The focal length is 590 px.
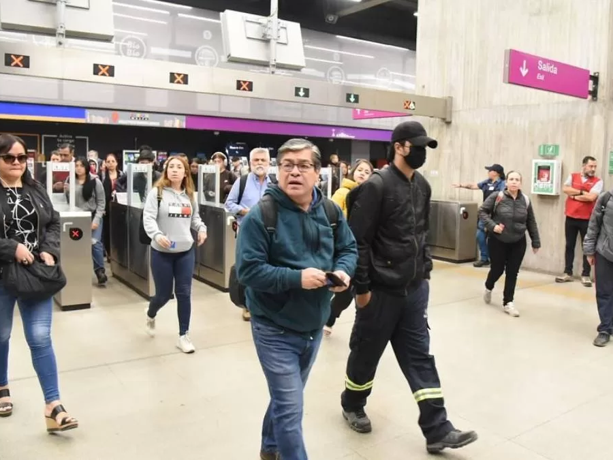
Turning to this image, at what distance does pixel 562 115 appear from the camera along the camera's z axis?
317 inches

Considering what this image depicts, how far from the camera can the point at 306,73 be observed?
17008 millimetres

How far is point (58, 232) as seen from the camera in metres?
3.32

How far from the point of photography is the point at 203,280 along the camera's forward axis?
7.59 metres

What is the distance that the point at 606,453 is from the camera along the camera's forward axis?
9.68 feet

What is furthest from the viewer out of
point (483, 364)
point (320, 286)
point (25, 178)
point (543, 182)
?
point (543, 182)

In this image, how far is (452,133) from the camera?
9.87 meters

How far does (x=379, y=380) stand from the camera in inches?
159

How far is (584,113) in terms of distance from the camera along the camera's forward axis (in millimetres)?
7801

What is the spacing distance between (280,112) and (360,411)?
44.8 feet

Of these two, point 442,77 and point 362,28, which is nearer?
point 442,77

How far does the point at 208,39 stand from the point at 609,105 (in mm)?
11024

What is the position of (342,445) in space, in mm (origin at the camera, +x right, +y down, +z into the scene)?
(188, 1123, 3067)

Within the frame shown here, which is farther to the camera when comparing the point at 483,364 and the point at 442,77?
the point at 442,77

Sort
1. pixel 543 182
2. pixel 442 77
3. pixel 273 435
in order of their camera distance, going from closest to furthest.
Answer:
pixel 273 435 → pixel 543 182 → pixel 442 77

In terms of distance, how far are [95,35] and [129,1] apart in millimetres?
8649

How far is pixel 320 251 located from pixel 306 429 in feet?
4.46

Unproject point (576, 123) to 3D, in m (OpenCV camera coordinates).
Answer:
(3.72, -1.48, 7.90)

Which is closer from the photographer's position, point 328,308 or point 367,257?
point 328,308

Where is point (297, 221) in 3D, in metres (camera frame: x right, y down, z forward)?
(-0.03, -0.03, 2.28)

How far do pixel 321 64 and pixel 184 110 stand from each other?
4690mm

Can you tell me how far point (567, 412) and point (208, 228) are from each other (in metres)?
4.95

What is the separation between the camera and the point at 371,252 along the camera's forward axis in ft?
9.70
